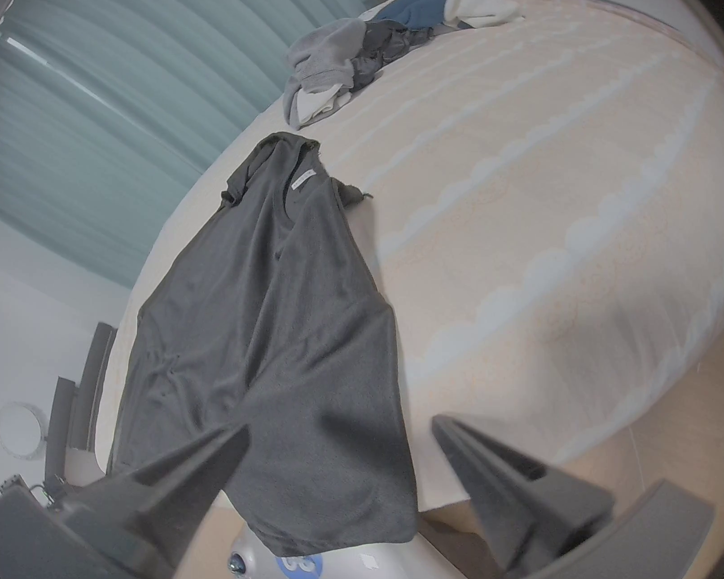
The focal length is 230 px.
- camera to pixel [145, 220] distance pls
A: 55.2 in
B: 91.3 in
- A
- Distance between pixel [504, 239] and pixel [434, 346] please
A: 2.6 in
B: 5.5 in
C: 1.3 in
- A
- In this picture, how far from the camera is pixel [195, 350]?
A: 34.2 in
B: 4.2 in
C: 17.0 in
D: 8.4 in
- D
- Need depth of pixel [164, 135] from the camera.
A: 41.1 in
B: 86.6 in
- A
